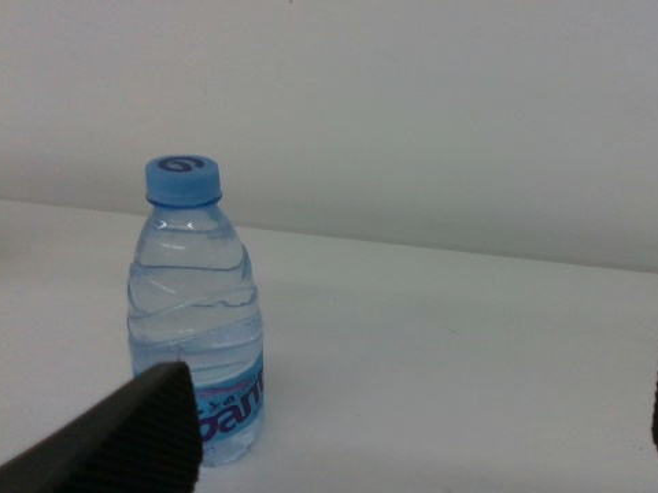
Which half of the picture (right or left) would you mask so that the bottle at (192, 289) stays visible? Right.
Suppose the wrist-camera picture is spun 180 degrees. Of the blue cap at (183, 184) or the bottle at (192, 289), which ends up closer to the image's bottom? The blue cap.
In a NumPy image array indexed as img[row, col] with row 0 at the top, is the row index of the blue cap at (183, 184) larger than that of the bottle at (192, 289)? No.
